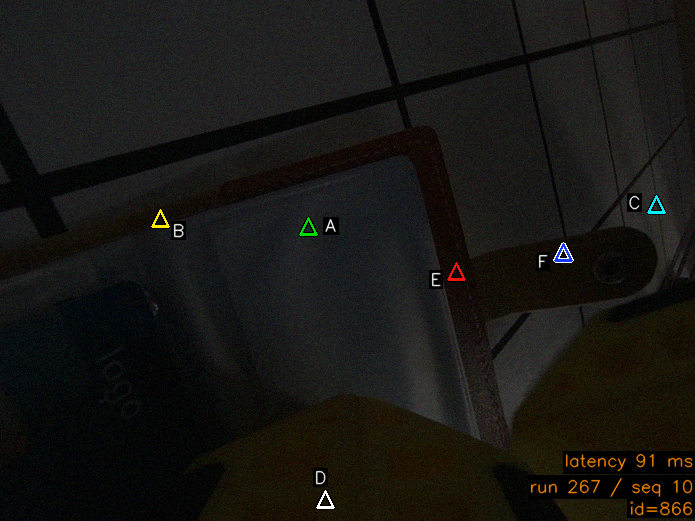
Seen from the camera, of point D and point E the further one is point E.
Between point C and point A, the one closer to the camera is point A.
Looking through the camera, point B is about 7.5 centimetres away.
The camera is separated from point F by 12.5 centimetres.
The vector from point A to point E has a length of 4.5 centimetres.
